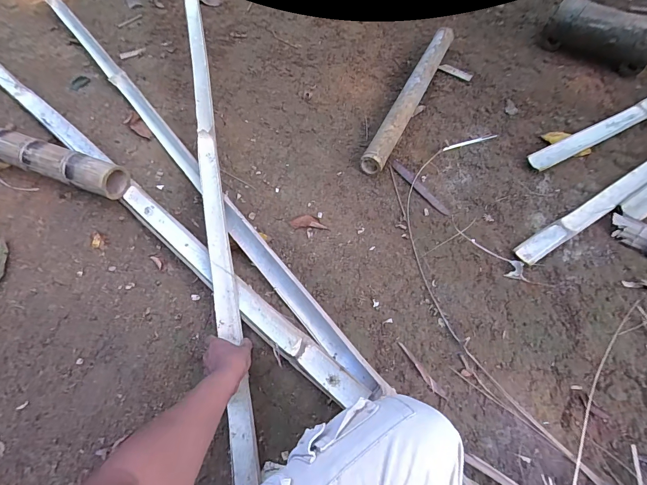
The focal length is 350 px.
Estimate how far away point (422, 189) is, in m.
0.85
